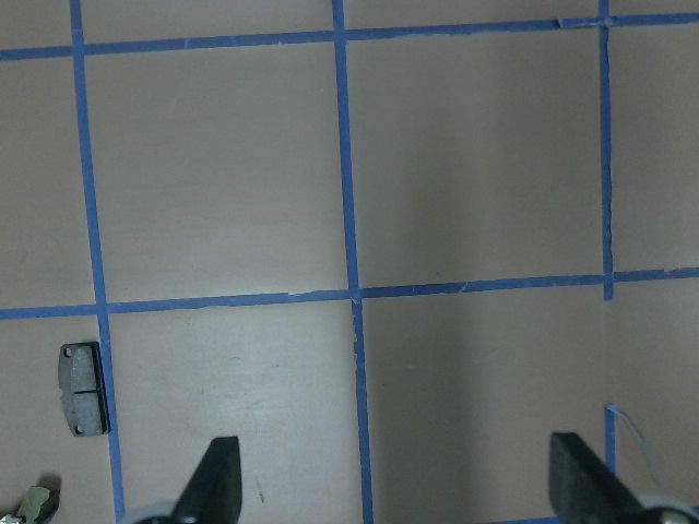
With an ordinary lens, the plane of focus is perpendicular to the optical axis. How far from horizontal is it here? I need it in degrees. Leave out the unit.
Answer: 4
